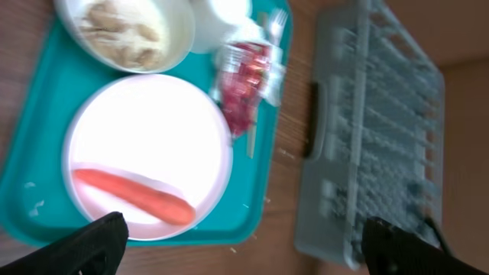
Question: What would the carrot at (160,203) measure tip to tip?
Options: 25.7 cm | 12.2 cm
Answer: 12.2 cm

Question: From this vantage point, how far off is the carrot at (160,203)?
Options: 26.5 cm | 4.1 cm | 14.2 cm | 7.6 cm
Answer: 26.5 cm

